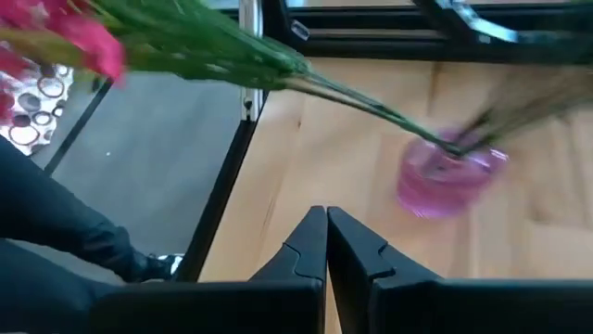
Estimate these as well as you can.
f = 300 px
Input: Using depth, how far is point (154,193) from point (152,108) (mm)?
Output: 535 mm
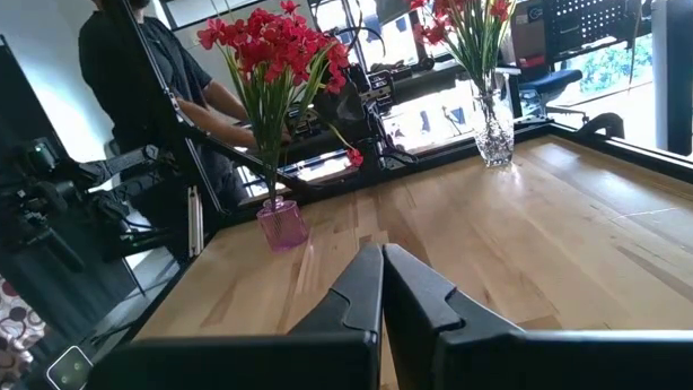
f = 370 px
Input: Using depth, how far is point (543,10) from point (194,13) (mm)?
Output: 2842 mm
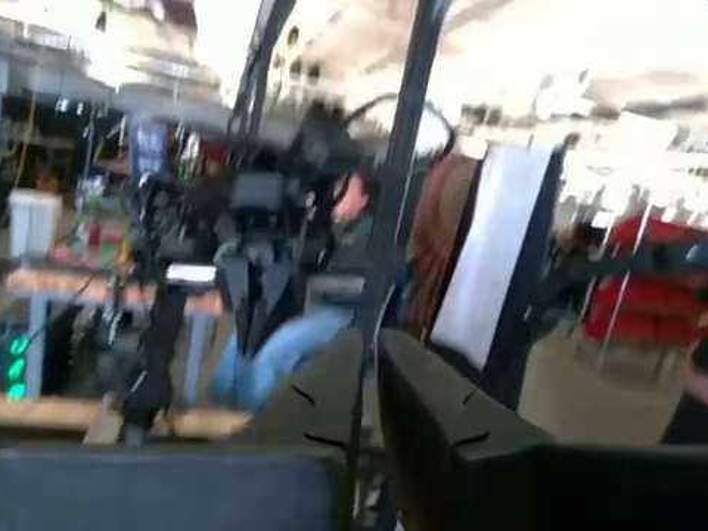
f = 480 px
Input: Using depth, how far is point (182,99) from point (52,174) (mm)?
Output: 1455 mm
